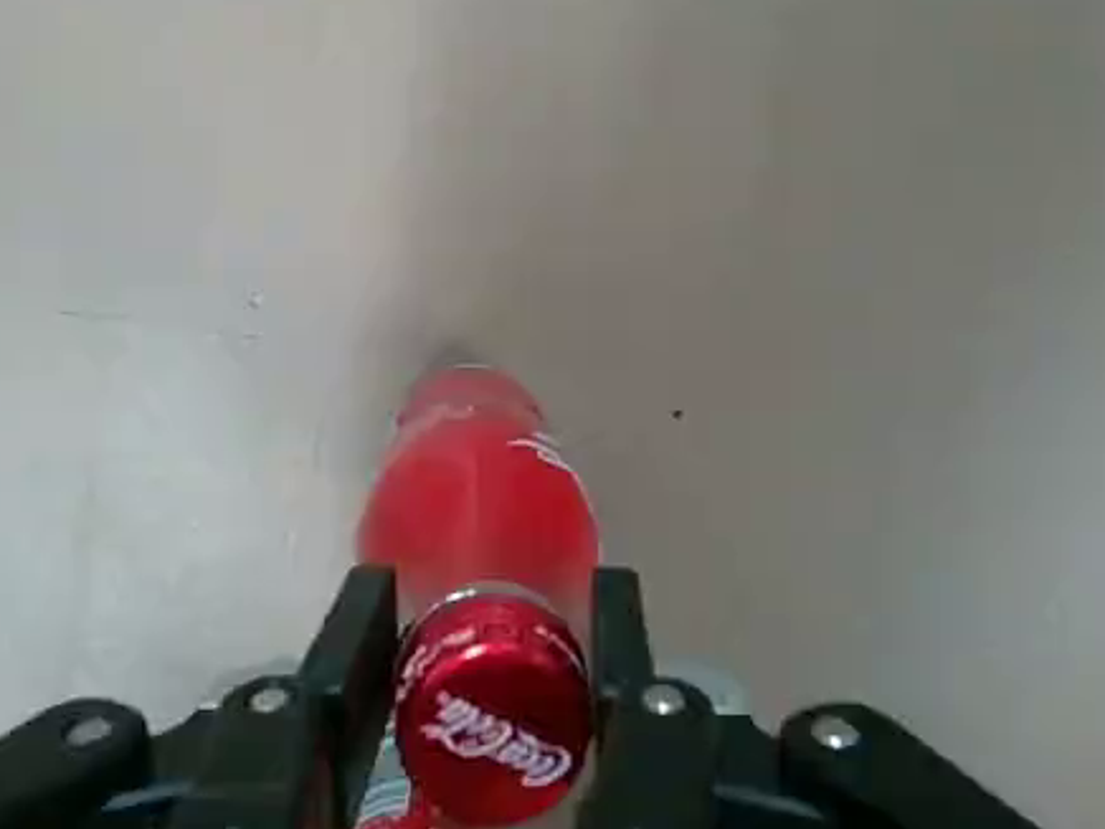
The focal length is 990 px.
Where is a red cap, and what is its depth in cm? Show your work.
Location: (492, 695)
Edge pixels: (494, 586), (494, 825)
Apparent span = 825 - 586 = 239 px
Physical span: about 3.0 cm
Distance from the camera = focal length * physical span / apparent span = 990 * 3.0 / 239 = 12.4 cm
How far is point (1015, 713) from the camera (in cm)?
33.5
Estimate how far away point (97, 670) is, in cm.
31.1
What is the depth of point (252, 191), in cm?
30.4
